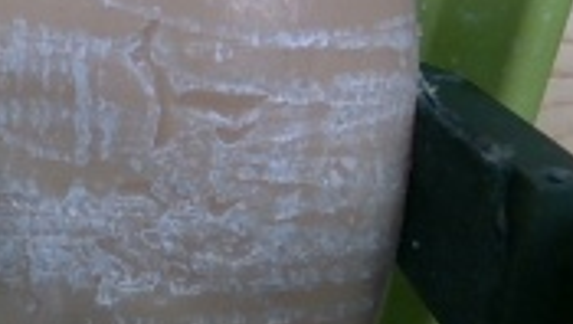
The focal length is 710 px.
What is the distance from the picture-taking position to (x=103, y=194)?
71mm

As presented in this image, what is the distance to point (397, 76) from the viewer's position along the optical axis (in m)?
0.08

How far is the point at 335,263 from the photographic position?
0.08 meters

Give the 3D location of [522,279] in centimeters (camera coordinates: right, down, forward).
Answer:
(2.2, 1.1, 7.7)

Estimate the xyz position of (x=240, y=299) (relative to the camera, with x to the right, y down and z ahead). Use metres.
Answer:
(-0.005, 0.014, 0.077)

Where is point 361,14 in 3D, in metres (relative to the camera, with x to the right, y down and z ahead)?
(0.007, -0.015, 0.073)

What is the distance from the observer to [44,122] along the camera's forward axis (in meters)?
0.07

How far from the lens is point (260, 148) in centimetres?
7.2

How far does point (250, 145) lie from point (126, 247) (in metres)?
0.02

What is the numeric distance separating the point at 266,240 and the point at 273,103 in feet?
0.05

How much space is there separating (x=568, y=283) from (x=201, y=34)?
4.3 centimetres

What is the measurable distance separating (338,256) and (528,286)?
18 millimetres

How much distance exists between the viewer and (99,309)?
0.07 m

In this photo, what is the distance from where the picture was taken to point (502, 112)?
0.09 meters

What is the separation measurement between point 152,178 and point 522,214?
3.6cm

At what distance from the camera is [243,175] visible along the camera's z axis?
0.240ft

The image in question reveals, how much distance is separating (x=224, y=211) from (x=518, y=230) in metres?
0.03

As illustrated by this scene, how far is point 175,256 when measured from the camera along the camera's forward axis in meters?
0.07
